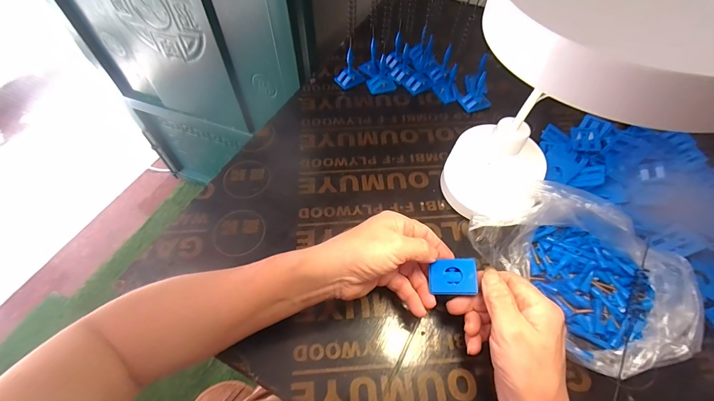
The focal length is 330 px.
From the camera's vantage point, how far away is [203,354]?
0.29m

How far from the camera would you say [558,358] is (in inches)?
9.65

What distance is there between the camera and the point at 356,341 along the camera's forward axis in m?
0.33

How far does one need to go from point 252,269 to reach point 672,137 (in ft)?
1.95

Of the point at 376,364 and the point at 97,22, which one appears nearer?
the point at 376,364

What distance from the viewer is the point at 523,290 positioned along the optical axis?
28.3 centimetres

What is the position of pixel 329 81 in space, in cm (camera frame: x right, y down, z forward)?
(-4.8, -20.5, 56.1)

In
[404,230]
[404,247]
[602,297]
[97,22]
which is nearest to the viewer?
[404,247]

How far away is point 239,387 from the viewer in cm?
65.1

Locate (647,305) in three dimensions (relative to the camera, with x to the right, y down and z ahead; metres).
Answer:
(0.297, 0.108, 0.332)

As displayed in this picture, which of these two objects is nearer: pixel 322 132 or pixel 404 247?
pixel 404 247

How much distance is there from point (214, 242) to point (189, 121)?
35.49 inches

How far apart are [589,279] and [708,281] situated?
0.14m

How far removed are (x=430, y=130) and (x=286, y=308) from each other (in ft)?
1.12

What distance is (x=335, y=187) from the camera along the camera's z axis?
44.1cm

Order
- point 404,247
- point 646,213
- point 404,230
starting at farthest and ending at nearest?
1. point 646,213
2. point 404,230
3. point 404,247

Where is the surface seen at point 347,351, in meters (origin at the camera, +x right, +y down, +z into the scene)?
(-0.010, 0.152, 0.328)

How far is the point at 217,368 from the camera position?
1.03m

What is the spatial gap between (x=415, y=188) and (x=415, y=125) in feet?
0.40

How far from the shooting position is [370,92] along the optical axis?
1.781 feet

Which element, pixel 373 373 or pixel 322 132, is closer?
pixel 373 373

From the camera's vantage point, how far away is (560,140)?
0.46 metres

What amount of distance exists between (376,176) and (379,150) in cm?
4.9
